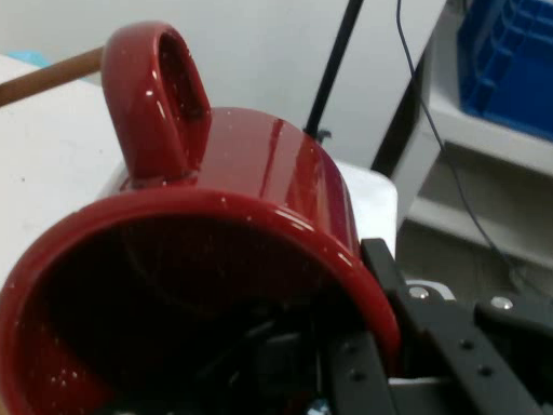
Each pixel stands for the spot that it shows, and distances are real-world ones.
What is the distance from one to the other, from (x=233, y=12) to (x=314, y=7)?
0.139 meters

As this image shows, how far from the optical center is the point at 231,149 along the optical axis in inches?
6.27

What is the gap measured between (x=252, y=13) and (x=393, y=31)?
24.3cm

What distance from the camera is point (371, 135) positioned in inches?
49.73

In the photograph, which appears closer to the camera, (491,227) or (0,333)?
(0,333)

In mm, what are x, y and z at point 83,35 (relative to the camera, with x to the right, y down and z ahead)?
(-348, -312, 1170)

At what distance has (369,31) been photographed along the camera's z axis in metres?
1.120

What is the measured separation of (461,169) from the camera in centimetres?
160.5

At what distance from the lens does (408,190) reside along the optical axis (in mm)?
1295

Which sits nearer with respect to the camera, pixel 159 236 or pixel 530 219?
pixel 159 236

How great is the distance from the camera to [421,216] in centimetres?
138.3

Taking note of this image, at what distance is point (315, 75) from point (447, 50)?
362mm

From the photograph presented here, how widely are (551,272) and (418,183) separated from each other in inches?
19.03

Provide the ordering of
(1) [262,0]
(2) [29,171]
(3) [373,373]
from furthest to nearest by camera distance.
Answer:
(1) [262,0]
(2) [29,171]
(3) [373,373]

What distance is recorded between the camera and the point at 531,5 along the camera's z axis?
1051 mm

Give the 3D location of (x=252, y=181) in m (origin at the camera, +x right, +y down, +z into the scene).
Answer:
(-0.005, -0.006, 0.139)

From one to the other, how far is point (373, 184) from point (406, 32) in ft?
1.405

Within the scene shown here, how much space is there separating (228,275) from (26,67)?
651 mm

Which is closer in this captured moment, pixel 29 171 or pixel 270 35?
pixel 29 171

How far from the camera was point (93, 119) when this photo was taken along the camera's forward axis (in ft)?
2.400

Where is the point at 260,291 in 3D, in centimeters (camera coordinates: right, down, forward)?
(-0.5, 2.7, 21.0)

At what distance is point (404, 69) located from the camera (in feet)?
3.826

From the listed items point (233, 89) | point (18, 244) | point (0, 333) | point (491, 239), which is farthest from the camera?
point (491, 239)
